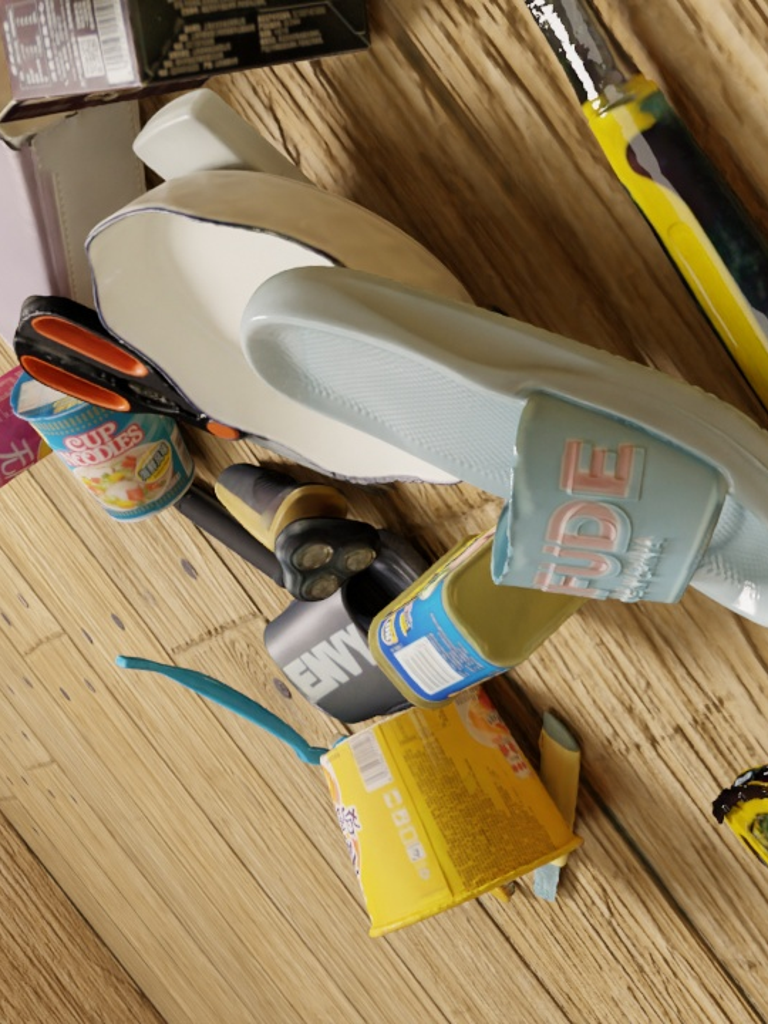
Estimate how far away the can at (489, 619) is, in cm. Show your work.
Edge pixels: (416, 704), (545, 591)
Physical span parallel to the image plane ≈ 8.3 cm
Span in pixels = √((545 − 416)² + (704 − 591)²) = 171 px
Focal length ≈ 1310 px
Depth = focal length × physical span ÷ span in pixels = 1310 × 8.3 ÷ 171 = 63.6 cm
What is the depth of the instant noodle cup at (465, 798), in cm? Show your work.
Edge pixels: (351, 862), (546, 787)
Physical span parallel to the image plane ≈ 12.5 cm
Span in pixels = √((546 − 351)² + (862 − 787)²) = 209 px
Depth = focal length × physical span ÷ span in pixels = 1310 × 12.5 ÷ 209 = 78.3 cm
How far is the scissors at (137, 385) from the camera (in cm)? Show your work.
Edge pixels: (19, 320), (288, 455)
Physical span parallel to the image plane ≈ 17.0 cm
Span in pixels = √((288 − 19)² + (455 − 320)²) = 301 px
Depth = focal length × physical span ÷ span in pixels = 1310 × 17.0 ÷ 301 = 74.0 cm
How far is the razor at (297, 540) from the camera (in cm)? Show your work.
Edge pixels: (233, 464), (331, 595)
Physical span parallel to the image plane ≈ 9.8 cm
Span in pixels = √((331 − 233)² + (595 − 464)²) = 164 px
Depth = focal length × physical span ÷ span in pixels = 1310 × 9.8 ÷ 164 = 78.3 cm
